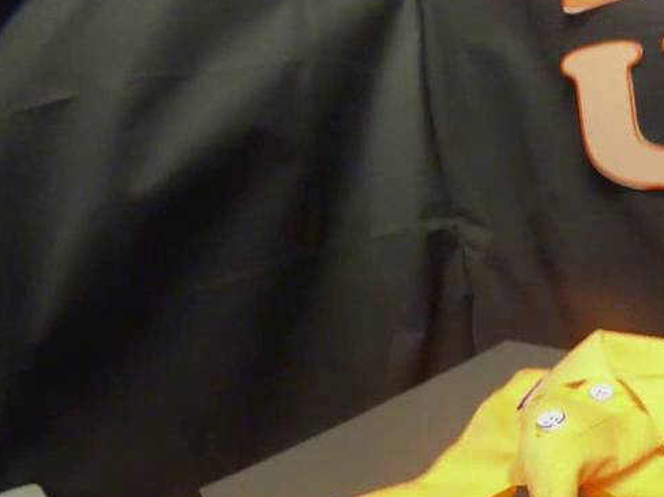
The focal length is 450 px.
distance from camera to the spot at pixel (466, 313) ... 962 mm.
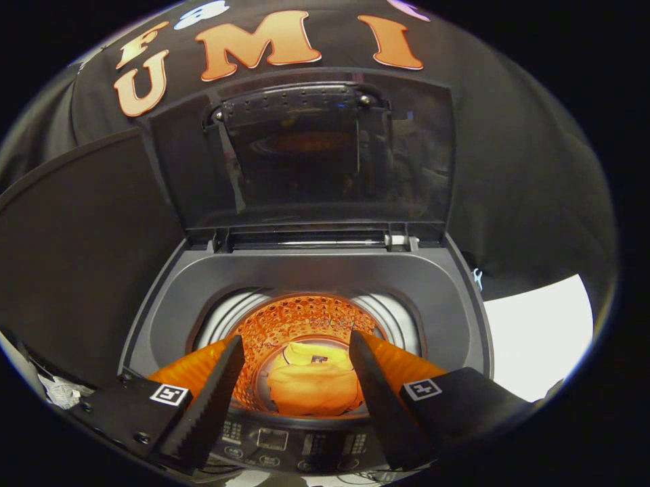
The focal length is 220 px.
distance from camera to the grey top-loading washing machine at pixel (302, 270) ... 246 mm.
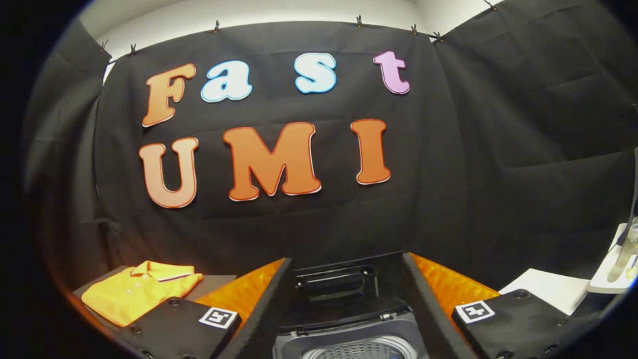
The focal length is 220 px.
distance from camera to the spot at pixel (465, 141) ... 990 mm.
